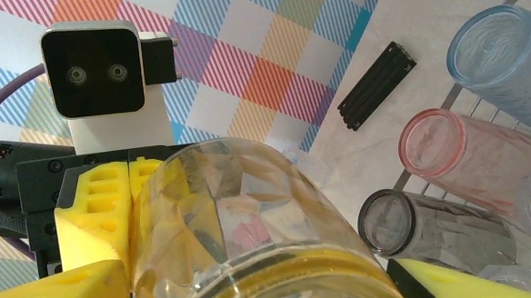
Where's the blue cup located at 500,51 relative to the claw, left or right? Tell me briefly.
Hmm, right.
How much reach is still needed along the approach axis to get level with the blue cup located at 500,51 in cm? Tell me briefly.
20.0 centimetres more.
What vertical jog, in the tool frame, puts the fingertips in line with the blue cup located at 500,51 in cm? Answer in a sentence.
Jog 1.7 centimetres up.
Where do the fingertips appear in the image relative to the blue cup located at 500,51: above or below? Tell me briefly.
The fingertips appear below the blue cup located at 500,51 in the image.
